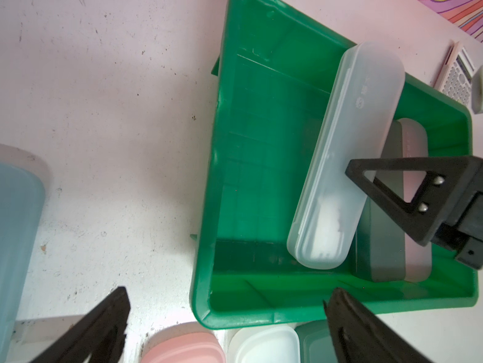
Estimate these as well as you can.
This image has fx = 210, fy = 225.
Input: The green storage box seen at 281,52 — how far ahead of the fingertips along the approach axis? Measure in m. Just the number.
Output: 0.190
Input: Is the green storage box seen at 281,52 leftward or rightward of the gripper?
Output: right
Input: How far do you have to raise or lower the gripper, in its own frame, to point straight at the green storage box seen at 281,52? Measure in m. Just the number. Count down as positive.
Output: -0.104
